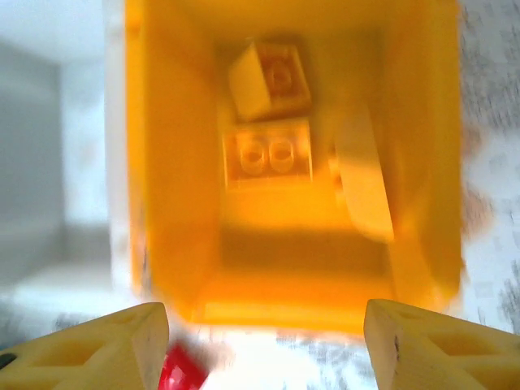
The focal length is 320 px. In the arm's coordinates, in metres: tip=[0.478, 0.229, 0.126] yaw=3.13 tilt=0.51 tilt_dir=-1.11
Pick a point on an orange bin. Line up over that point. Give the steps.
Orange bin: at (171, 162)
Spot straight below the gripper: (304, 254)
Error right in the image ≈ -0.051 m
Error up in the image ≈ 0.051 m
Image right, in the arm's axes = (cos(yaw), sin(yaw)) = (cos(3.13), sin(3.13)) = (-1.000, 0.012)
Image up, in the arm's axes = (-sin(yaw), cos(yaw)) = (-0.012, -1.000)
Move = error right × image right + error up × image up = -0.051 × (-1.000, 0.012) + 0.051 × (-0.012, -1.000) = (0.050, -0.052) m
Goal = tip + move = (0.478, 0.229) + (0.050, -0.052) = (0.528, 0.177) m
Distance to move = √(0.050² + (-0.052)²) = 0.072 m
Lined up before the move (within 0.02 m)? 0.072 ≥ 0.02, so no
